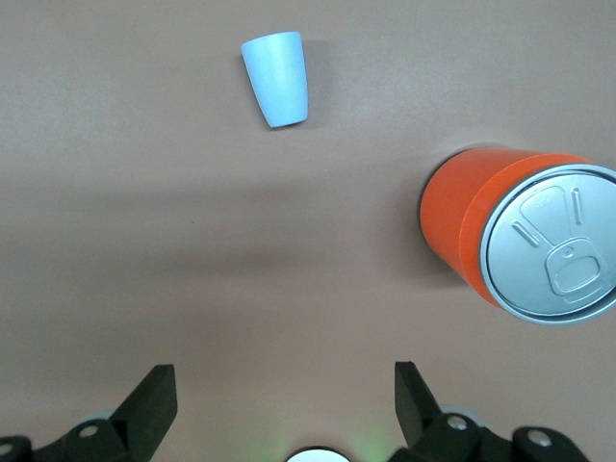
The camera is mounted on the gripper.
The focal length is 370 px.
Input: For a person standing opposite the camera and facing it, which side of the orange can @ column 462, row 221 is the cup @ column 275, row 77 on from their point of view, right or left? Answer in JSON.
Output: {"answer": "right"}
Input: Should someone behind the camera, looking the same way, grab the orange can @ column 462, row 221 with their left or right hand if they want to reach across their body? Answer in JSON.
Output: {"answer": "left"}
Input: If each object's y is its pixel distance from the top edge of the image, which is nearer zero, the orange can @ column 462, row 221 or the cup @ column 275, row 77? Answer in JSON.
Output: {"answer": "the cup"}
